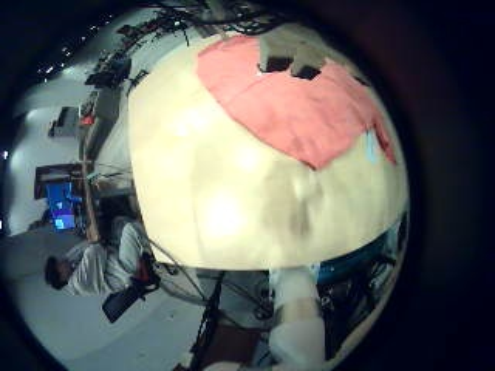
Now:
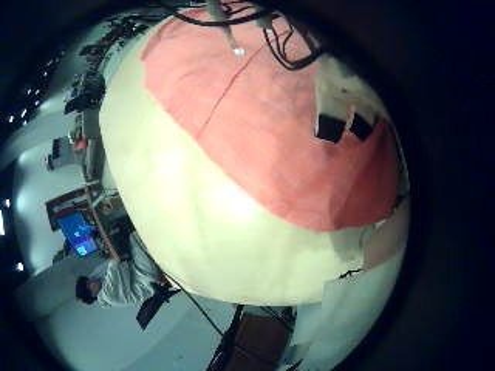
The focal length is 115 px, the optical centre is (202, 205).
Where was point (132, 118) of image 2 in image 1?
[169, 105]
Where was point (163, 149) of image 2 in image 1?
[191, 131]
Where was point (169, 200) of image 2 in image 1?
[185, 166]
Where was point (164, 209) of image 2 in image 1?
[178, 173]
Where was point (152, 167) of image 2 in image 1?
[178, 142]
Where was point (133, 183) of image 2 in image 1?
[153, 152]
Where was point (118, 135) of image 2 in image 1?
[149, 114]
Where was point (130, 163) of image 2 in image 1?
[156, 137]
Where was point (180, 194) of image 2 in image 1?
[196, 161]
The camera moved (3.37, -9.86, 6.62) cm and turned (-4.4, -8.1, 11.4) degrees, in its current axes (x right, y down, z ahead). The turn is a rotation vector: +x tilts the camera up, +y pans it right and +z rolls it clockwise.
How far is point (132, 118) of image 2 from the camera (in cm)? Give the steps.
Same point in image 1: (169, 105)
Lens distortion: too large to triangulate
Estimated depth: about 18.0 cm
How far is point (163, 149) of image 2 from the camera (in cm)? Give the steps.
Same point in image 1: (191, 131)
Lens distortion: too large to triangulate
Estimated depth: about 16.2 cm
